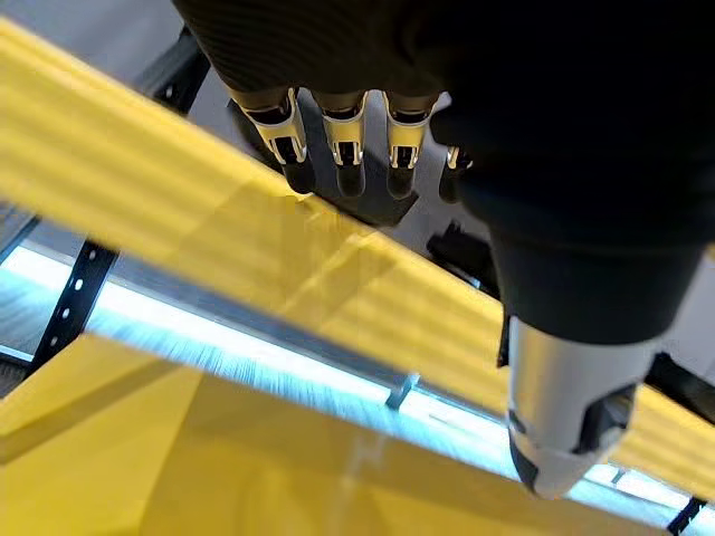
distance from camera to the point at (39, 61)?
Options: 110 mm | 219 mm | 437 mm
110 mm
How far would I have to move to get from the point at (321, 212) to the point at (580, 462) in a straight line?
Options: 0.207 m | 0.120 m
0.120 m
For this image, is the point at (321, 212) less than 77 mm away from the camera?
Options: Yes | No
No
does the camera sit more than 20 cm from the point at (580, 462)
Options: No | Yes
No
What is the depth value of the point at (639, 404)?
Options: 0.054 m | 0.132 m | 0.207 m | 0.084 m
0.207 m
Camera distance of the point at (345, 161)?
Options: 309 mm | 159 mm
159 mm
